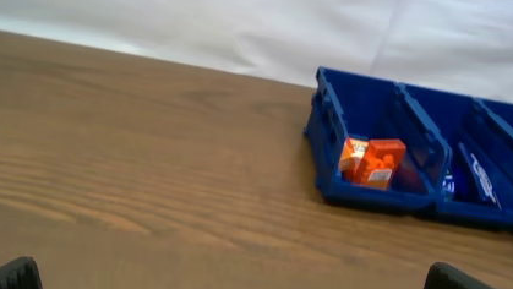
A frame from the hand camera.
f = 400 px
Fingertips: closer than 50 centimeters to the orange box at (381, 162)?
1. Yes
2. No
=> 1. Yes
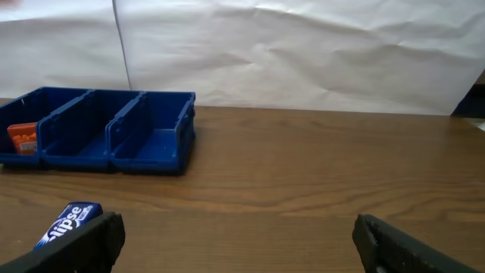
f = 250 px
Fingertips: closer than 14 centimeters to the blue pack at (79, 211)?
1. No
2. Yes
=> 1. No
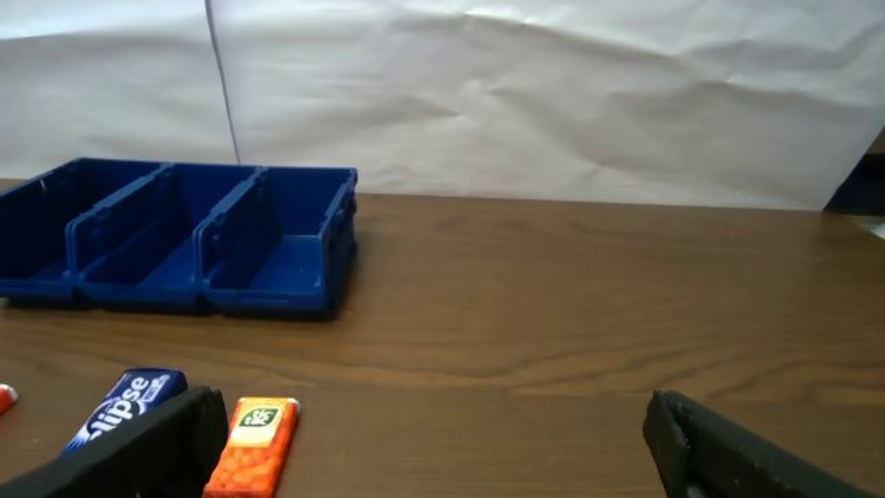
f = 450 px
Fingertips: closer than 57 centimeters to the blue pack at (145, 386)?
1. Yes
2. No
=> 1. Yes
